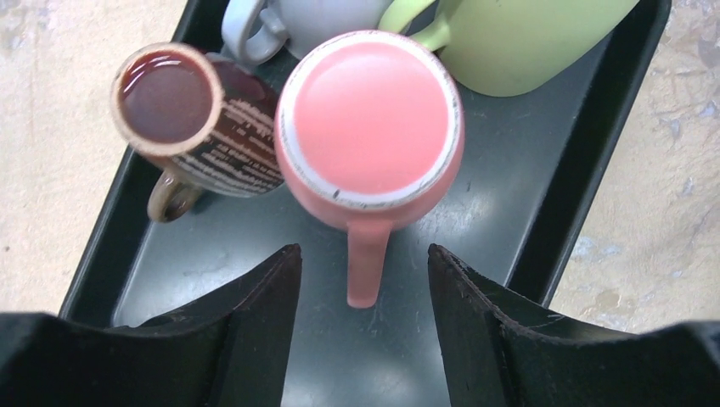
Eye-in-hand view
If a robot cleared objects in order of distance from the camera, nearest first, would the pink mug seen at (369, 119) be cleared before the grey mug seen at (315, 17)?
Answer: yes
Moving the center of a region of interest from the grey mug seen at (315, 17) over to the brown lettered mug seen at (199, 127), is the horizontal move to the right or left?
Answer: left
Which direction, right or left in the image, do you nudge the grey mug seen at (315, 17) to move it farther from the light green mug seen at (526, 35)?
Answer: left
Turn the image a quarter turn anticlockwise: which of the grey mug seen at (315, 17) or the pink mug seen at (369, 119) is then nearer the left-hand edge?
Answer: the grey mug
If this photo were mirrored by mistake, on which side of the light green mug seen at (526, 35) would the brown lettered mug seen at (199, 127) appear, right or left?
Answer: right
